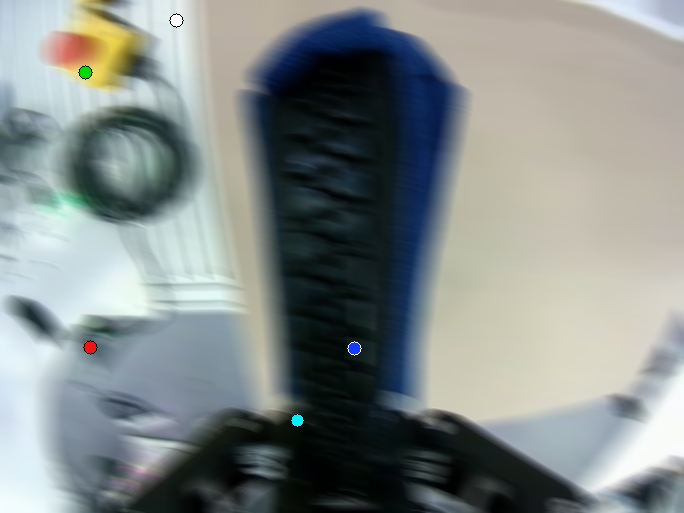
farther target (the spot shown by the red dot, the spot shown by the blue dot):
The spot shown by the red dot
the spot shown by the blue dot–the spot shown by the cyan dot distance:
1.7 inches
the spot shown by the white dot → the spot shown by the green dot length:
4.6 inches
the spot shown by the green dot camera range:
12.4 inches
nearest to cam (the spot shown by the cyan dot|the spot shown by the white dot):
The spot shown by the cyan dot
